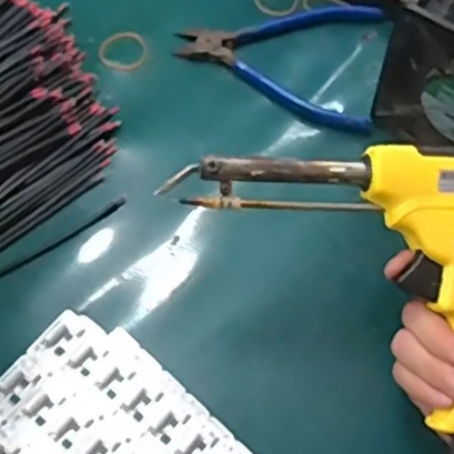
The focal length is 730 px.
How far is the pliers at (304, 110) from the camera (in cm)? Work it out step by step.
Edges: (176, 34), (371, 130)
True span across the view ≈ 15.5 cm
Apparent span = √((371 − 176)² + (130 − 34)²) = 217 px
Distance = focal length × true span ÷ apparent span = 730 × 15.5 ÷ 217 = 52.1 cm
